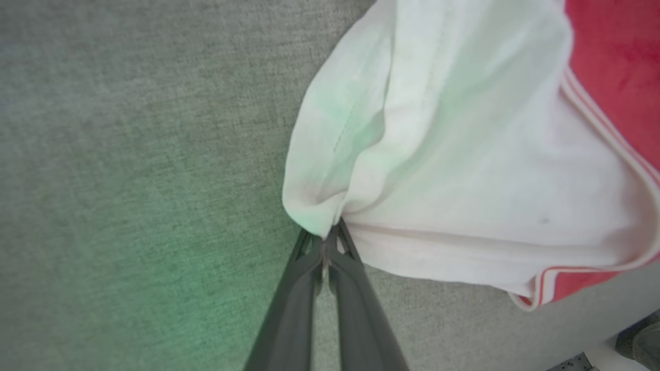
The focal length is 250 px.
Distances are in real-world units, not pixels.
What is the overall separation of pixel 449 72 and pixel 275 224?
0.080m

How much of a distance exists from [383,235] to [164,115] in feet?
0.280

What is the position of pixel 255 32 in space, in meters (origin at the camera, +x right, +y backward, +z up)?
(-0.021, -0.074, 0.043)

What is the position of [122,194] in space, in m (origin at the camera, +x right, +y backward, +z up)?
(-0.063, -0.075, -0.005)

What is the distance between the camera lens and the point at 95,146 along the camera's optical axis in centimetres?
7.2

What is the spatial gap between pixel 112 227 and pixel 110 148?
25mm

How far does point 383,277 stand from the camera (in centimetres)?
10.8

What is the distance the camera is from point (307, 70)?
0.255 ft

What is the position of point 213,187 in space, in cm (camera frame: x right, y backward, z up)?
(-3.7, -8.0, -0.3)

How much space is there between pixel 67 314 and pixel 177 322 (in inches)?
1.39

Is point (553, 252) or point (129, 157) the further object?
point (553, 252)

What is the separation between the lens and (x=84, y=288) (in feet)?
0.257

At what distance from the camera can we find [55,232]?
7.4 cm

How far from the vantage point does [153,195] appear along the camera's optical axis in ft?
0.253

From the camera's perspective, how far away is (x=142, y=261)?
0.080 metres

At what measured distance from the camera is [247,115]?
0.255 ft

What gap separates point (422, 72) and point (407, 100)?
0.011m

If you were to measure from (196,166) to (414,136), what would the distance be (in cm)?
7.2

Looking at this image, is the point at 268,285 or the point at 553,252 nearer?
the point at 268,285

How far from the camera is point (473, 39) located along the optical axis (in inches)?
3.32

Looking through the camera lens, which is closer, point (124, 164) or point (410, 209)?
point (124, 164)
